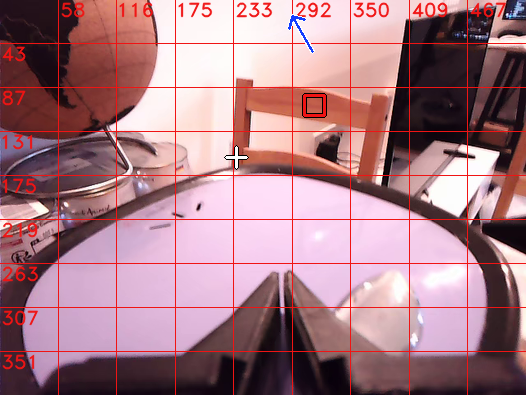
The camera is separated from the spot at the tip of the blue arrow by 104 cm.
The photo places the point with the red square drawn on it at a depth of 75 cm.
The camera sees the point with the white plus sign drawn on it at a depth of 87 cm.
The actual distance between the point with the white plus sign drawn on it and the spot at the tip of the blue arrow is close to 46 cm.
